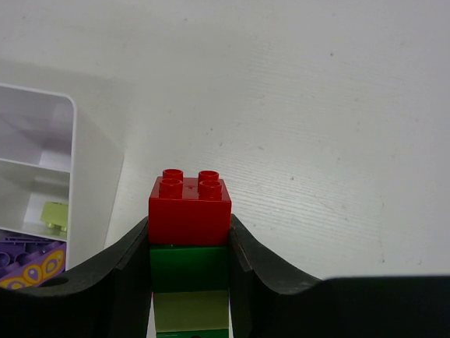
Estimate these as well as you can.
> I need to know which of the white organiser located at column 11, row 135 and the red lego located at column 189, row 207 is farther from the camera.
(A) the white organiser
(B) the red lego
A
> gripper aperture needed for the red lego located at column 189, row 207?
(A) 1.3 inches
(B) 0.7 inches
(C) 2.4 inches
A
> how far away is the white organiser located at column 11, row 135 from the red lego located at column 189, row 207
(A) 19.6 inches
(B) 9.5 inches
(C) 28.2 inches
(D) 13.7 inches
B
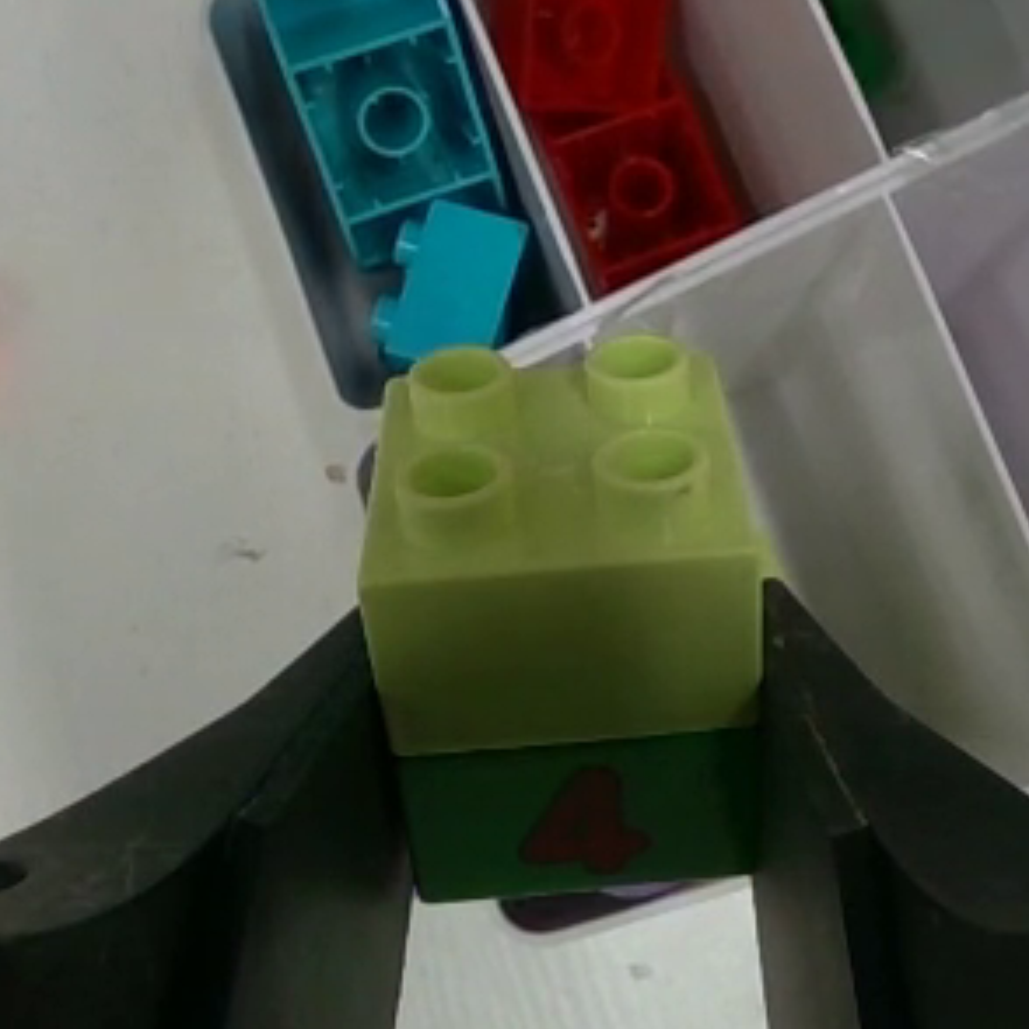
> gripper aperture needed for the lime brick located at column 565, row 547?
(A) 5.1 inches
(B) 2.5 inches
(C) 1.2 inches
C
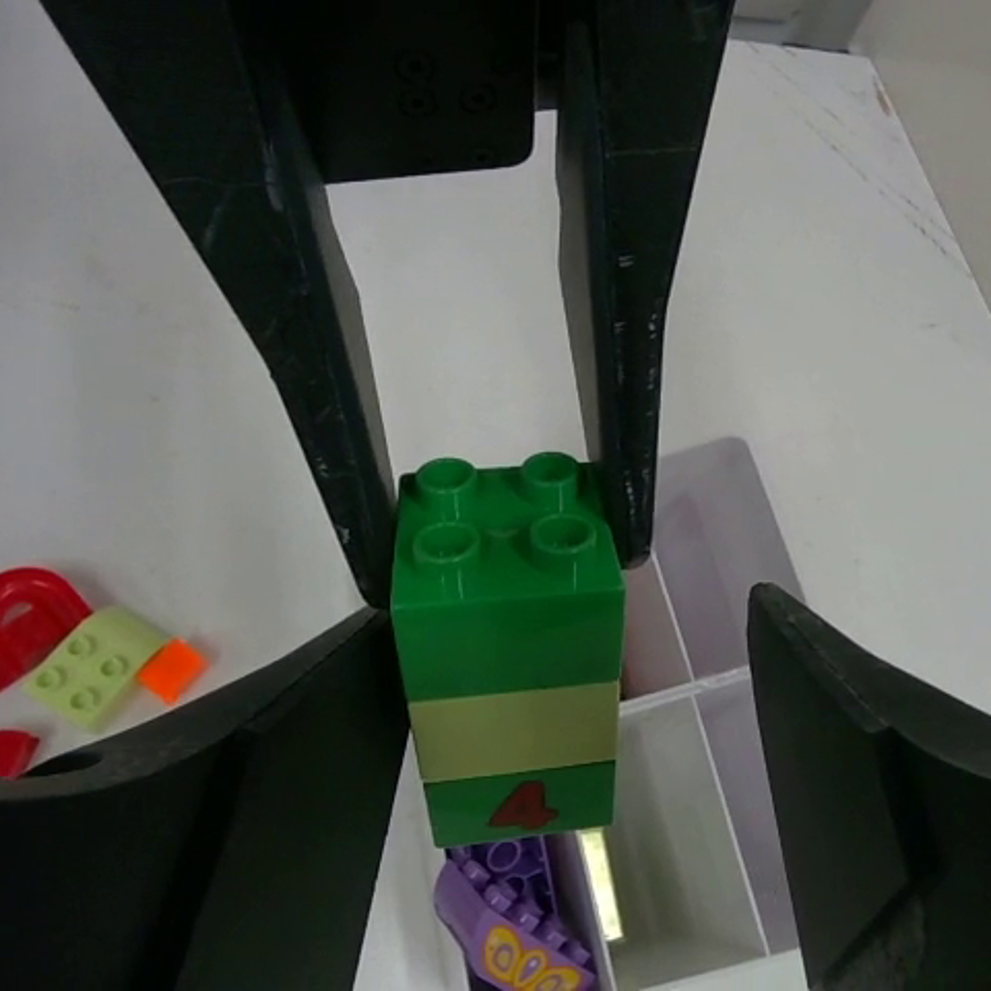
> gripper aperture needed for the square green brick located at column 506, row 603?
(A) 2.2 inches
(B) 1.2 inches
B
